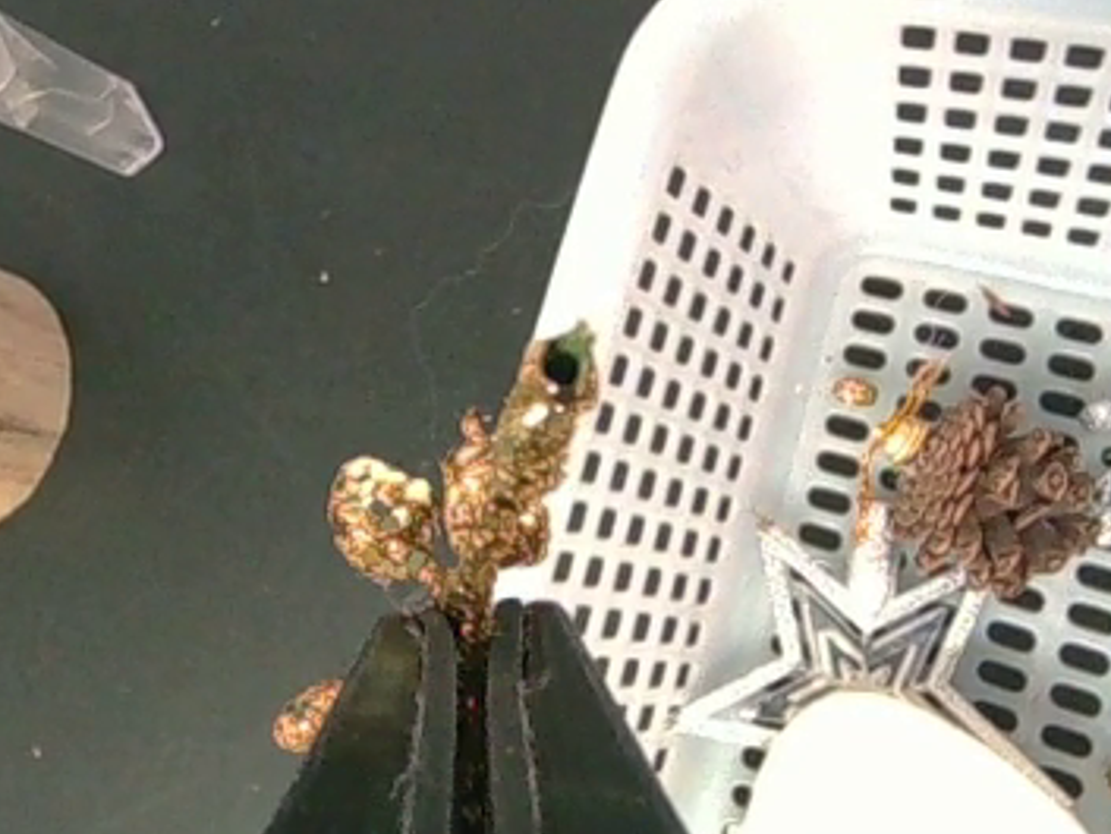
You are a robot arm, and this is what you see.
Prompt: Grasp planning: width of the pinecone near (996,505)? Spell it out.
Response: Four centimetres

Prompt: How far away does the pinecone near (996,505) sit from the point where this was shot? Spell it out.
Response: Twenty-six centimetres

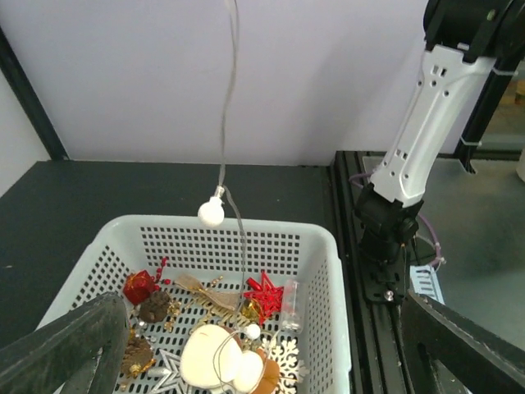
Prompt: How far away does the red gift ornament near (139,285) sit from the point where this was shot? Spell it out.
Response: Forty-eight centimetres

